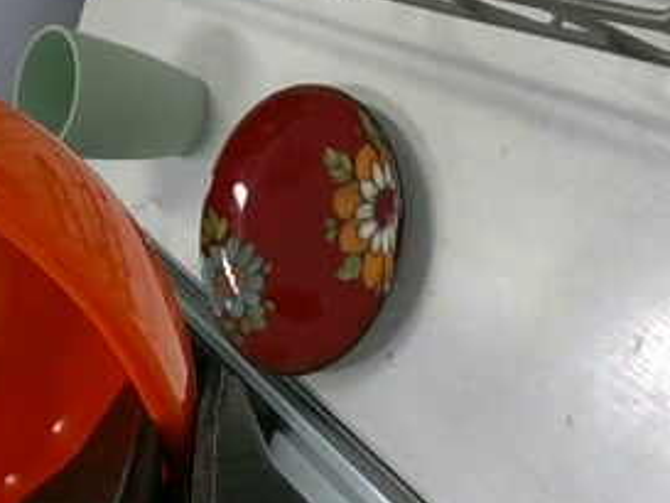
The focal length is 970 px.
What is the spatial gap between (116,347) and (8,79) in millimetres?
717

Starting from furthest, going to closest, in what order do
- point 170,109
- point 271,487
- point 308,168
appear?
point 170,109
point 308,168
point 271,487

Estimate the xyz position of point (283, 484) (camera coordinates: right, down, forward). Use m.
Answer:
(-0.005, 0.023, 0.095)

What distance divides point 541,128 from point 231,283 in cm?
21.0

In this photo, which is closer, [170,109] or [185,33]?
[170,109]

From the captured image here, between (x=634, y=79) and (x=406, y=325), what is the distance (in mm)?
159

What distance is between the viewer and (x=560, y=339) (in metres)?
0.435

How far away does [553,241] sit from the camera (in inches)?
17.33

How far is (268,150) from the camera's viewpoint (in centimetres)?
55.6

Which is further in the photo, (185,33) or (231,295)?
(185,33)

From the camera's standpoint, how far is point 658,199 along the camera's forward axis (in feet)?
1.342

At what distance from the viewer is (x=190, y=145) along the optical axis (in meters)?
0.622

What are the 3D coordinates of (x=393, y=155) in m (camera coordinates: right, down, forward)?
(0.028, -0.047, 0.485)

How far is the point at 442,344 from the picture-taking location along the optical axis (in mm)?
479

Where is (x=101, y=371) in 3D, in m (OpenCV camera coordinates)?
(-0.042, 0.021, 0.167)

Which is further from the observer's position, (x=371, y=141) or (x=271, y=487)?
(x=371, y=141)

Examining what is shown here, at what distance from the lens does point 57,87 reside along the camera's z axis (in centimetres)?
58.7

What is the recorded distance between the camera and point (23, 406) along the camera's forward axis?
0.567 feet

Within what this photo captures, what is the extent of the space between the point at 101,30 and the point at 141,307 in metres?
0.647

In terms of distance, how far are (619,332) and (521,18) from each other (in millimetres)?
144

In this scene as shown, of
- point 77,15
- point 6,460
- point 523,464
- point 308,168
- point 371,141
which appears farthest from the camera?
point 77,15

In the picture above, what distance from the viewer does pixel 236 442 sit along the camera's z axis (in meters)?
0.107
